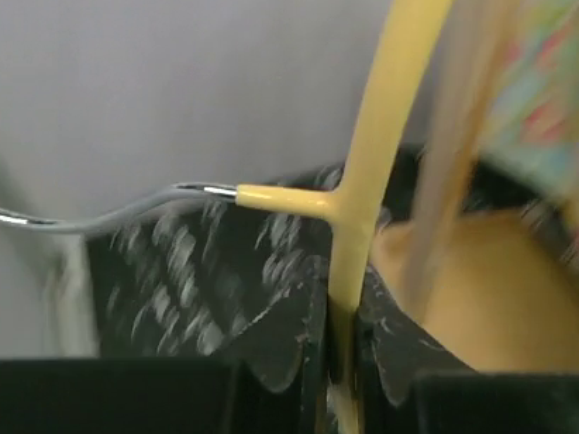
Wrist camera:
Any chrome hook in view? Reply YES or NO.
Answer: YES
